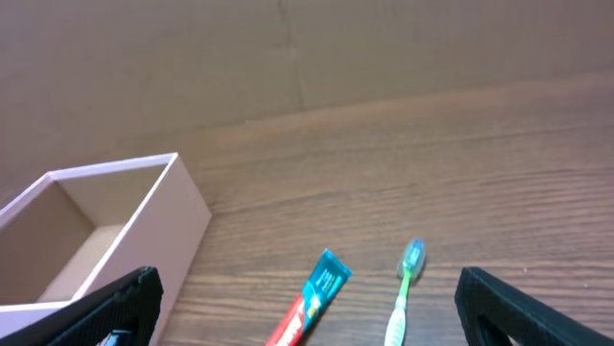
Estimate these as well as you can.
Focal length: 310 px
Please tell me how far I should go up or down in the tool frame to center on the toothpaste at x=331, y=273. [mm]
137 millimetres down
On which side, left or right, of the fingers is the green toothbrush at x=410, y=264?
Right
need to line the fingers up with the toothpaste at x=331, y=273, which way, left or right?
Right
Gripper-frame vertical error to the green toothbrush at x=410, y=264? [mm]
118 millimetres down
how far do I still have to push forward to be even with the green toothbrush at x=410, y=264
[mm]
~146 millimetres
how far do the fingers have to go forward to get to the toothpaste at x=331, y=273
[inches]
~6.1 inches
